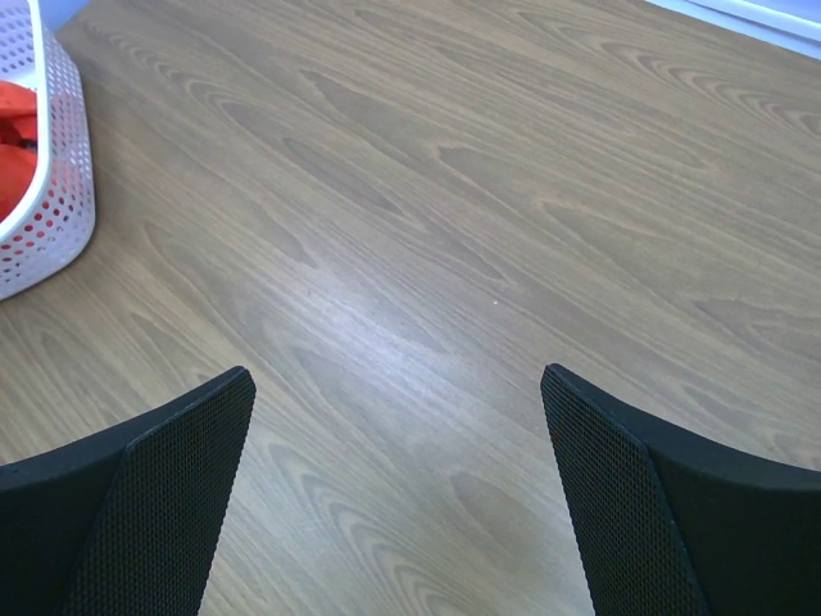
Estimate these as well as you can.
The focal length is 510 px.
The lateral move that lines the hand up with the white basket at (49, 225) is 30.4 centimetres left.
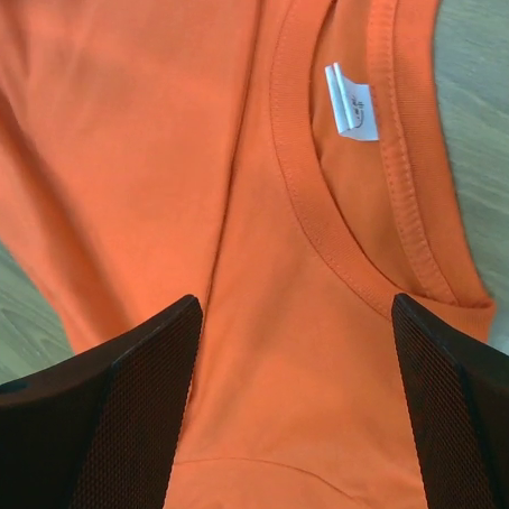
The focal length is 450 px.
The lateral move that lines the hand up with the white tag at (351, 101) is 2.3 centimetres right.
